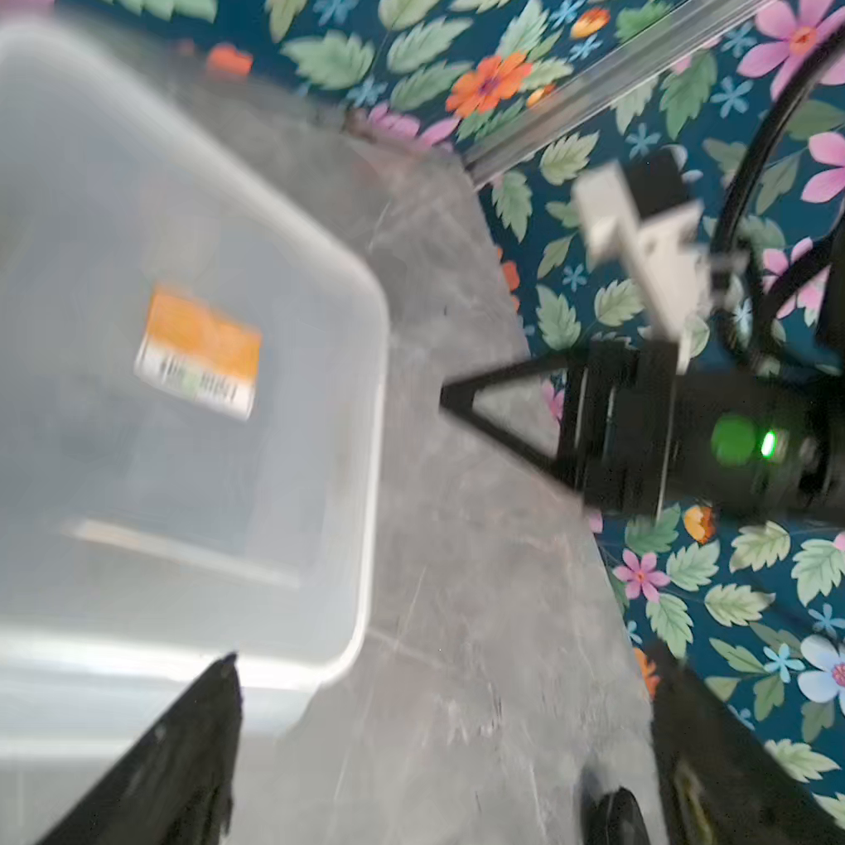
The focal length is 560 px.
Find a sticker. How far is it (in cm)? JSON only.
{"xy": [200, 352], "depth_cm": 27.4}
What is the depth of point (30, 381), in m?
0.214
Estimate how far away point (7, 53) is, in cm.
24.6
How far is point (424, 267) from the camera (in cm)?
47.8
